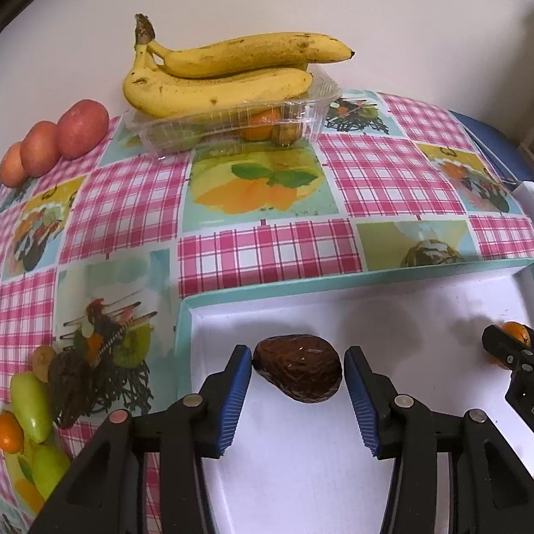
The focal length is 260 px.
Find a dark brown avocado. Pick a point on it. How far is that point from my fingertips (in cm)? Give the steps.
Where the fingertips would meet: pixel (294, 350), depth ≈ 13.1 cm
Dark brown avocado: pixel (298, 372), depth ≈ 10.7 cm
Ahead = object depth − fingertip depth = 10.7 − 13.1 = -2.4 cm
Right of the fingertips ≈ 0.2 cm
Down from the fingertips ≈ 0.4 cm
Straight-line distance = √(ahead² + right² + down²) = √((-2.4)² + 0.2² + 0.4²) = 2.4 cm
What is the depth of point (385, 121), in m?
0.248
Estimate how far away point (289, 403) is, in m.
0.128
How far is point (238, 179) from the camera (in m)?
0.183
